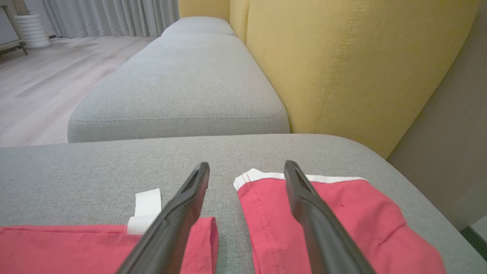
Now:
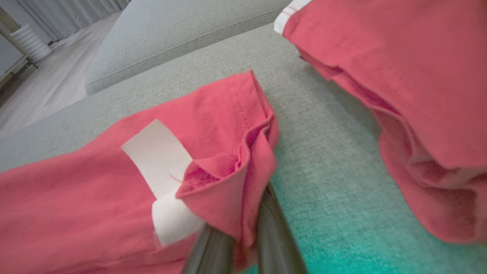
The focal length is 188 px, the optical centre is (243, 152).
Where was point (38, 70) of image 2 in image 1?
[26, 57]
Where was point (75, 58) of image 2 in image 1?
[70, 61]
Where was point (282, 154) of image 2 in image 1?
out of view
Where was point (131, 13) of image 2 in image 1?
[141, 67]
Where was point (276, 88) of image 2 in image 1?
[225, 223]
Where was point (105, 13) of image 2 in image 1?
[119, 32]
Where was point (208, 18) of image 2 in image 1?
[203, 105]
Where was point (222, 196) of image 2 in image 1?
out of view
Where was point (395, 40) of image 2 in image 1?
[295, 241]
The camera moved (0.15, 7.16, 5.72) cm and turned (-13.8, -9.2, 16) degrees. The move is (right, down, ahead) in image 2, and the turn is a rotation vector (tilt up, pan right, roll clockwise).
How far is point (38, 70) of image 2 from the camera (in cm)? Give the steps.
In image 1: (26, 57)
Lens distortion: too large to triangulate
Depth ~ 197.7 cm
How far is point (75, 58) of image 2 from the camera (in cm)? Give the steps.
In image 1: (70, 61)
Lens distortion: too large to triangulate
Depth ~ 179.9 cm
